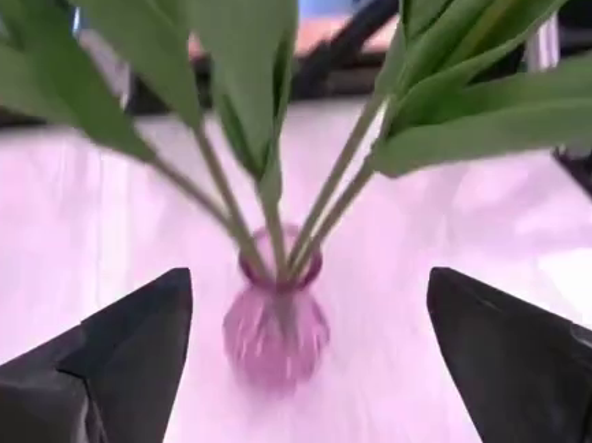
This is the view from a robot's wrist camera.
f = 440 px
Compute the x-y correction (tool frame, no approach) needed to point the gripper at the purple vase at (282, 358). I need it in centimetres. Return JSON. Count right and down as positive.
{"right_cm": 0, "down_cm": 10}
